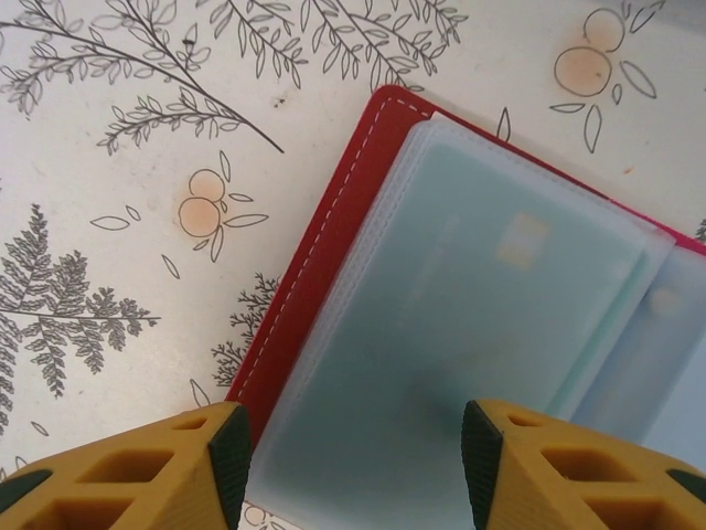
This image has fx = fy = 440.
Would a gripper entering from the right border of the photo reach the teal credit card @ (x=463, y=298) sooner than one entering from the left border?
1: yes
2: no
1
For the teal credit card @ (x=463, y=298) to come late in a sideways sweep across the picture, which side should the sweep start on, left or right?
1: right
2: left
2
